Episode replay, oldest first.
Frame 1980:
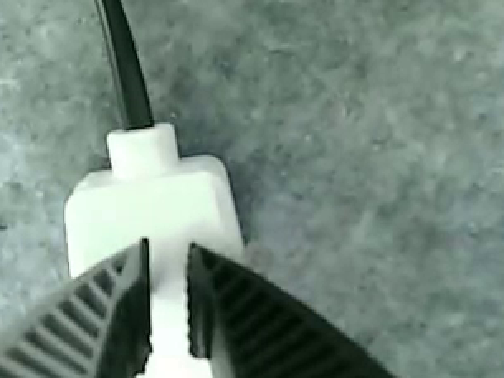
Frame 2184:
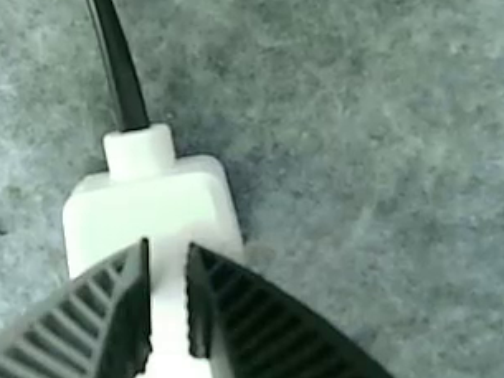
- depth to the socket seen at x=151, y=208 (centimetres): 11.9
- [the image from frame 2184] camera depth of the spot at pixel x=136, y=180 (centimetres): 11.8
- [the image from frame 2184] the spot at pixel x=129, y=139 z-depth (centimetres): 11.6
